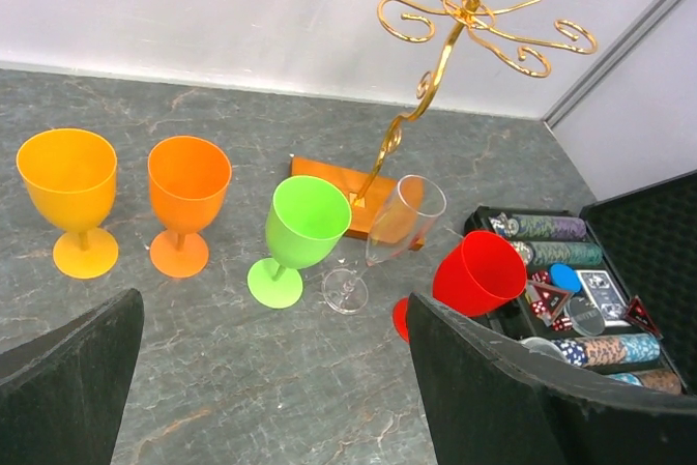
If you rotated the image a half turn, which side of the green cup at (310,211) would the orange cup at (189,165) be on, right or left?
right
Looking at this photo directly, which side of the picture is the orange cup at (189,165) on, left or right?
left
